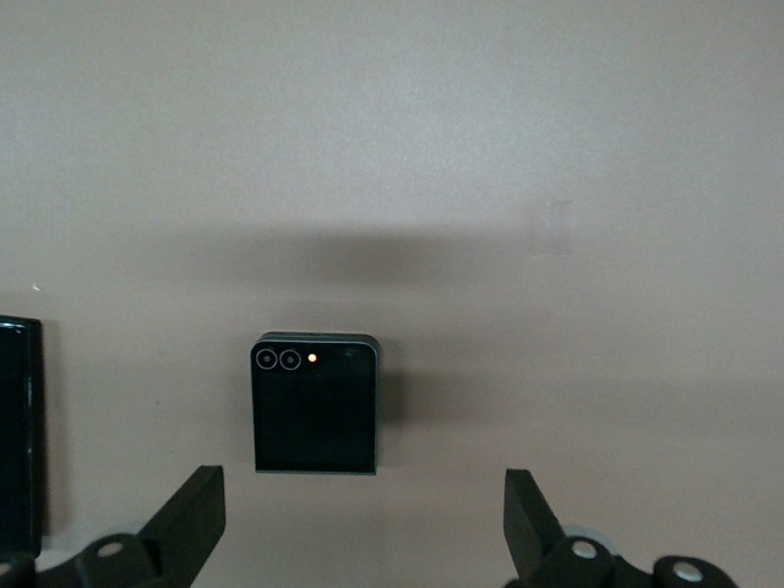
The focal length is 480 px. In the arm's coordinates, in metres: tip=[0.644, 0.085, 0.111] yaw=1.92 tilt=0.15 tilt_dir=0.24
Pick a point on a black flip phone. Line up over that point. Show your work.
Black flip phone: at (316, 404)
Spot straight below the gripper: (380, 366)
Error right in the image: about -0.037 m
Error up in the image: about -0.022 m
Image right, in the arm's axes = (cos(yaw), sin(yaw)) = (cos(1.92), sin(1.92)) = (-0.342, 0.940)
Image up, in the arm's axes = (-sin(yaw), cos(yaw)) = (-0.940, -0.342)
Move = error right * image right + error up * image up = -0.037 * (-0.342, 0.940) + (-0.022) * (-0.940, -0.342) = (0.033, -0.027) m
Target = tip + move = (0.644, 0.085) + (0.033, -0.027) = (0.677, 0.058) m
Length of the move = sqrt(0.033^2 + (-0.027)^2) = 0.043 m
Already lined up (within 0.02 m)? 0.043 >= 0.02, so no
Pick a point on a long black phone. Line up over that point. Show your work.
Long black phone: at (17, 430)
Spot straight below the gripper: (380, 366)
Error right in the image: about -0.216 m
Error up in the image: about -0.037 m
Image right, in the arm's axes = (cos(yaw), sin(yaw)) = (cos(1.92), sin(1.92)) = (-0.342, 0.940)
Image up, in the arm's axes = (-sin(yaw), cos(yaw)) = (-0.940, -0.342)
Move = error right * image right + error up * image up = -0.216 * (-0.342, 0.940) + (-0.037) * (-0.940, -0.342) = (0.109, -0.190) m
Target = tip + move = (0.644, 0.085) + (0.109, -0.190) = (0.753, -0.105) m
Length of the move = sqrt(0.109^2 + (-0.190)^2) = 0.219 m
Already lined up (within 0.02 m)? 0.219 >= 0.02, so no
